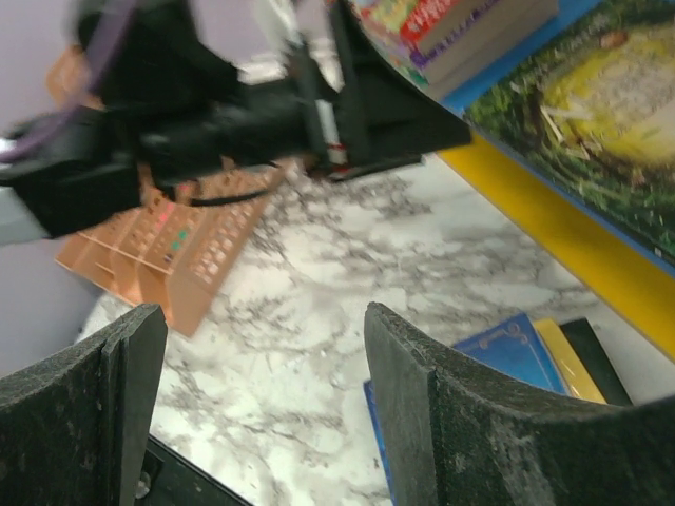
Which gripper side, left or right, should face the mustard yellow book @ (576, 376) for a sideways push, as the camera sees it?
right
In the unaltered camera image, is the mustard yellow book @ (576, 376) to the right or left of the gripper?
right
